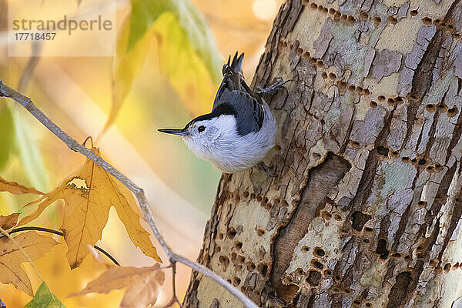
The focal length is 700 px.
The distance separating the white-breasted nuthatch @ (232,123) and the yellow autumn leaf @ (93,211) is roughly 4.8 inches.
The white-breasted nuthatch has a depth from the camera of 21.0 inches.
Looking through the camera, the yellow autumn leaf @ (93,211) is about 19.5 inches away.
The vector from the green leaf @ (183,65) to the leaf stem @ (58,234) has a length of 9.2 inches.
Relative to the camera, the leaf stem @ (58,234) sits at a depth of 19.0 inches.
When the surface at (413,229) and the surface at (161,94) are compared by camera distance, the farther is the surface at (161,94).
